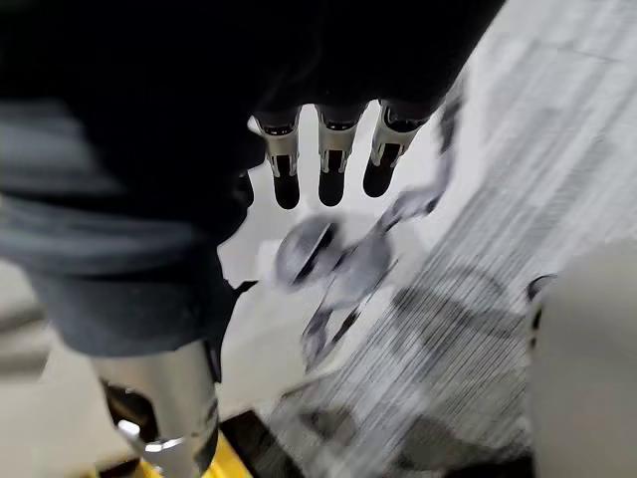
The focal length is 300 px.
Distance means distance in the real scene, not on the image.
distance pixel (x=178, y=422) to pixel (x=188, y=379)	1.2 cm
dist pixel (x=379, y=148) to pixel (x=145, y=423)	11.7 cm
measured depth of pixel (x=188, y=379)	6.4 cm
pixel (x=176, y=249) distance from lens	5.4 cm
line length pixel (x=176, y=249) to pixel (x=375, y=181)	11.6 cm
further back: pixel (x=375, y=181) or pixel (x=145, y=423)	Pixel (x=375, y=181)
